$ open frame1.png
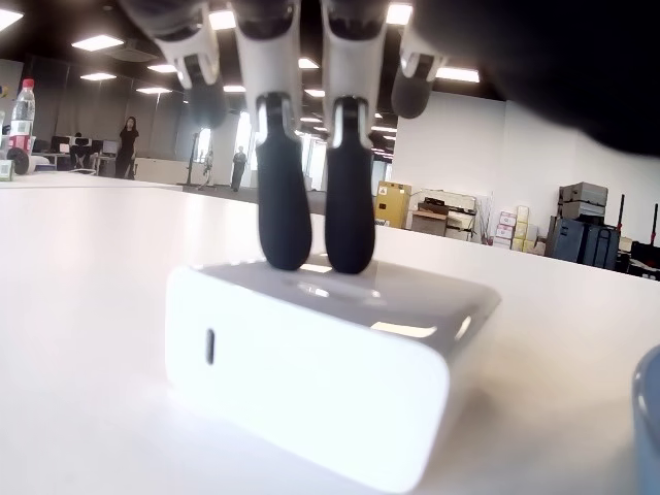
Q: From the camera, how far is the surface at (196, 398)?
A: 0.099 meters
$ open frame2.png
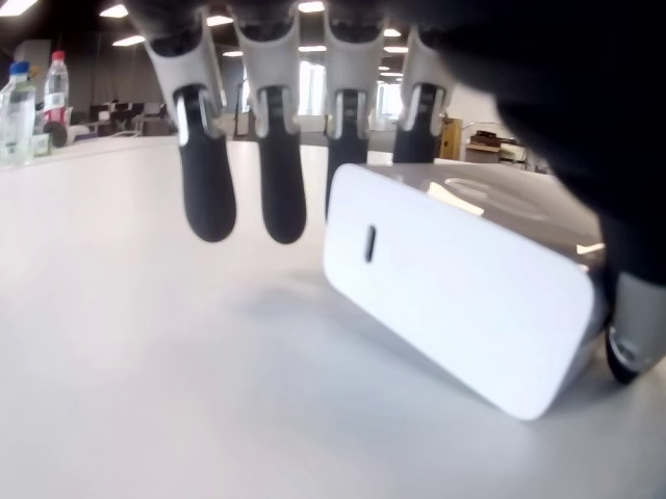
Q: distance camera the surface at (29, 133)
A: 0.483 meters
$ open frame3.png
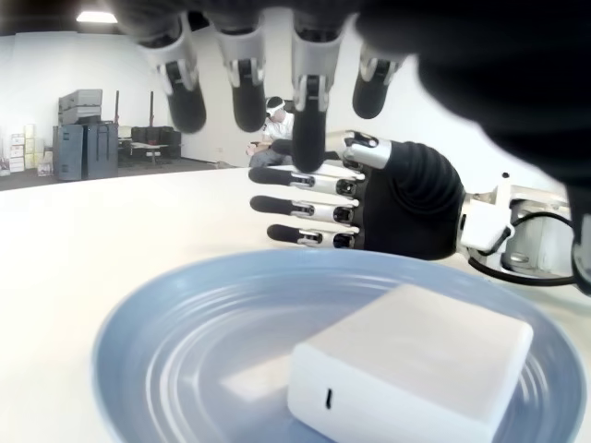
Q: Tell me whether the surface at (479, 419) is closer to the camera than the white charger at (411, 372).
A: Yep
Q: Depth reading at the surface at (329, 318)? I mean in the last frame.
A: 0.194 meters
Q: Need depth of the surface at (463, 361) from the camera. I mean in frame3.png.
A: 0.104 meters
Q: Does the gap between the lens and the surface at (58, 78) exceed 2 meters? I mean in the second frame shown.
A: Nope
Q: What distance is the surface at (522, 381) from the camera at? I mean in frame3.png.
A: 0.130 meters
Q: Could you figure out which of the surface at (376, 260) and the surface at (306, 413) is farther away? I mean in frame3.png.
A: The surface at (376, 260)
